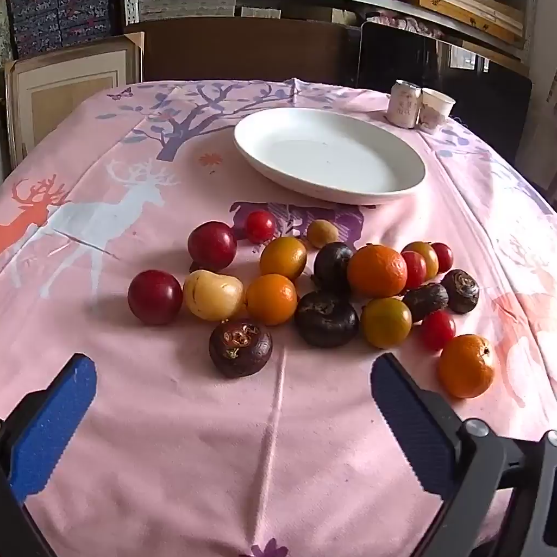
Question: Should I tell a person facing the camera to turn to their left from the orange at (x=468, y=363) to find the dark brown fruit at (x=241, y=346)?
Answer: no

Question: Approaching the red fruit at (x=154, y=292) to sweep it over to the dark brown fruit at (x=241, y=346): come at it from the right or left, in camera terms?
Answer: left

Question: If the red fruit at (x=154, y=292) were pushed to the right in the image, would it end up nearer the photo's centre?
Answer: yes

